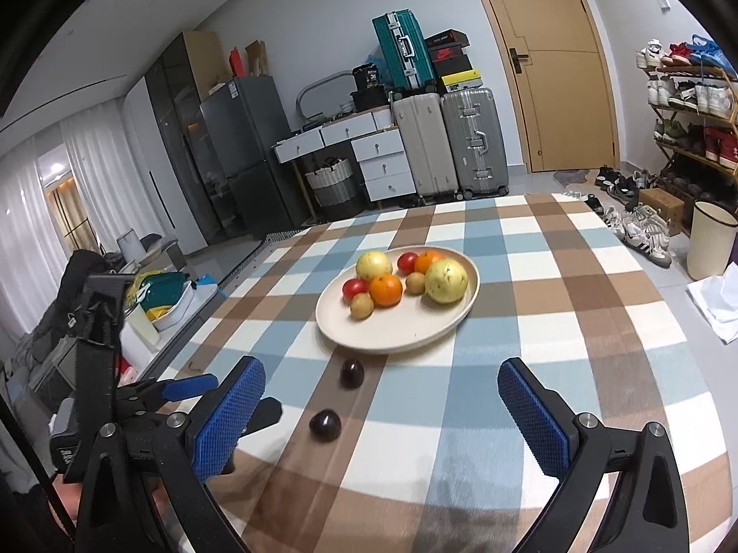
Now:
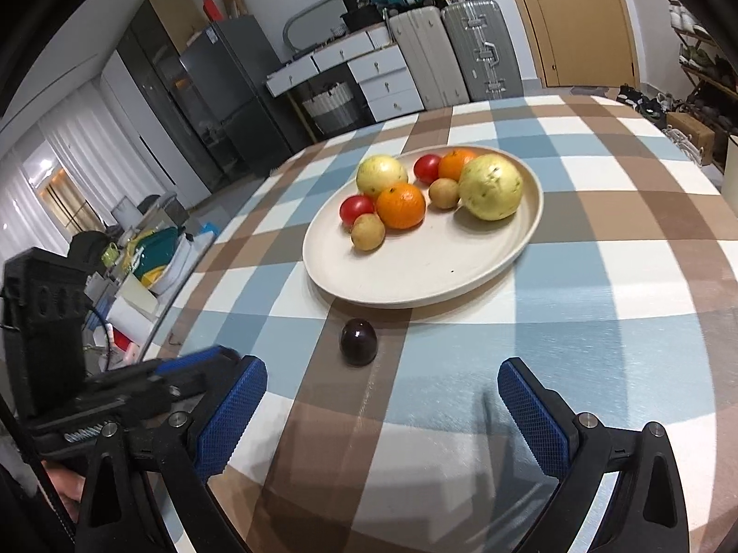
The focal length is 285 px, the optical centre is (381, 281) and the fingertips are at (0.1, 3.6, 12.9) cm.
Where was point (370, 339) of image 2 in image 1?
[360, 372]
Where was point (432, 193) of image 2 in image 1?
[407, 282]
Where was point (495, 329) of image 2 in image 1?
[439, 369]
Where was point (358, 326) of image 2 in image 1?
[353, 362]
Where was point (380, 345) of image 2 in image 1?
[366, 376]
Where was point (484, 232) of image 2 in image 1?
[439, 310]
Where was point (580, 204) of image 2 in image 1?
[512, 290]
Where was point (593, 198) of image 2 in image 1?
[523, 286]
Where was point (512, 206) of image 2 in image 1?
[458, 294]
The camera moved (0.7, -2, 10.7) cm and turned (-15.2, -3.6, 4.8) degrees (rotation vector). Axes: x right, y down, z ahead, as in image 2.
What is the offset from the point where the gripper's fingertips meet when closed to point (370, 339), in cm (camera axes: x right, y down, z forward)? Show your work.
Match in image 1: (360, 372)
Lens distortion: too large to triangulate
Depth ≈ 16.7 cm
Right of the camera = (x - centre x) * depth / focal length = (370 - 381) * 16.7 / 285 = -0.6 cm
Down from the camera = (y - centre y) * depth / focal length = (339 - 281) * 16.7 / 285 = 3.4 cm
Offset = (right, down, depth) - fingertips = (-0.6, 3.4, 16.7) - (0.1, 3.6, 12.9) = (-0.7, -0.2, 3.8) cm
Between the fingers? no
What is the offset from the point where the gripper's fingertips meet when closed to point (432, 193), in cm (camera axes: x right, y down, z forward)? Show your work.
Match in image 1: (407, 282)
Lens distortion: small
Without the rotation = (407, 282) rotated by (15.2, 3.6, -4.8) degrees = (423, 201)
Shift in x = 423 - 432 = -9 px, too small to triangulate
Depth ≈ 22.8 cm
Right of the camera ≈ 4.2 cm
Down from the camera ≈ -7.3 cm
Offset = (right, down, depth) - fingertips = (4.2, -7.3, 22.8) - (0.1, 3.6, 12.9) = (4.1, -10.9, 9.9) cm
Between the fingers? no
